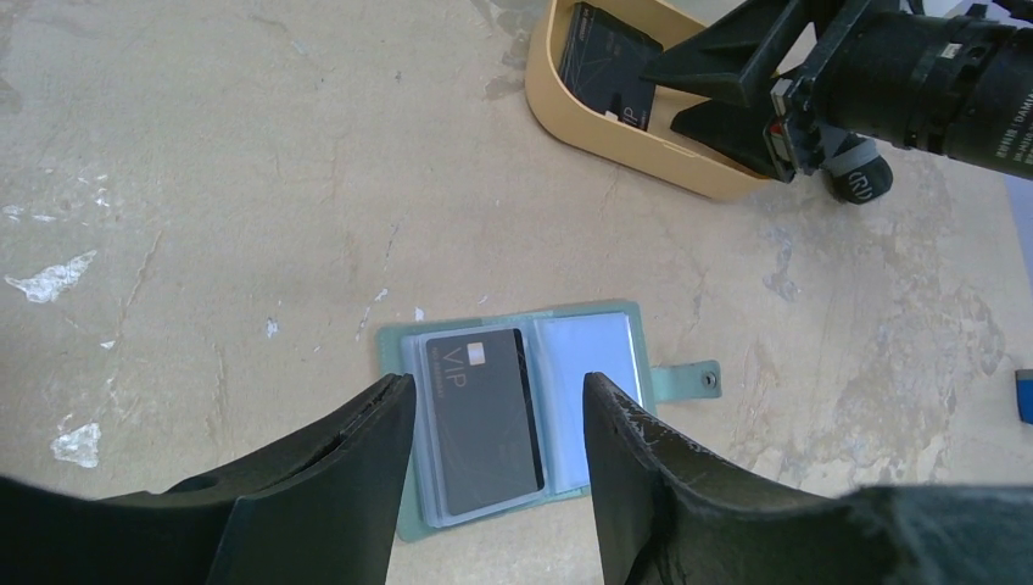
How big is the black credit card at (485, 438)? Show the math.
Physical size ≈ 8.4 cm
Edges: (471, 334), (495, 502)
Size in the image = √((495 - 471)² + (502 - 334)²) = 170 px
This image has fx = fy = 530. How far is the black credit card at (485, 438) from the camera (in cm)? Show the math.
Depth = focal length · physical size / size in the image = 530 · 8.4 / 170 = 26.2 cm
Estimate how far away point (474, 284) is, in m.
0.292
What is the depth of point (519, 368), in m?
0.277
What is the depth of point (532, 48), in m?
0.311
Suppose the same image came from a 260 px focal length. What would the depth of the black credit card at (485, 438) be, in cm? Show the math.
Depth = focal length · physical size / size in the image = 260 · 8.4 / 170 = 12.8 cm
